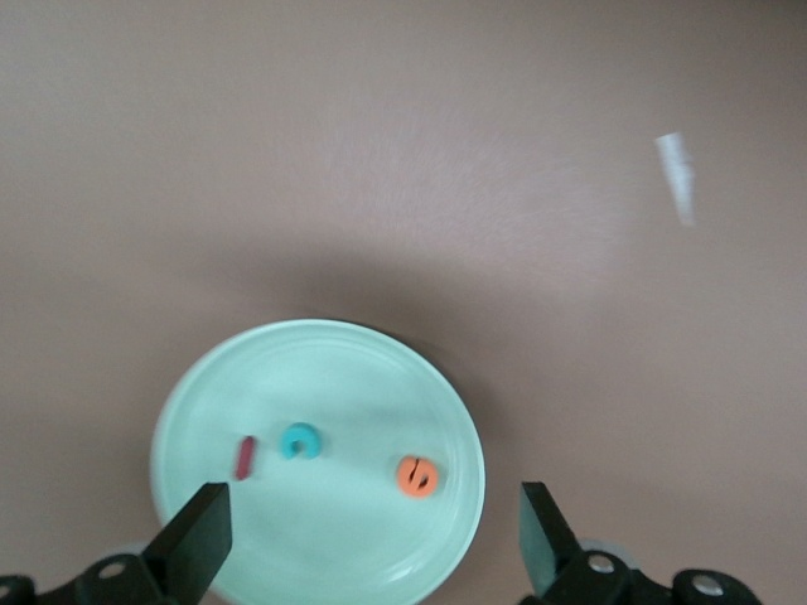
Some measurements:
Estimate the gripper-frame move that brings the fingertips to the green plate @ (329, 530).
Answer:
left: 0.041 m, down: 0.097 m and forward: 0.148 m
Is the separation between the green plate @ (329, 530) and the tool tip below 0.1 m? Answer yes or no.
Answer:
no
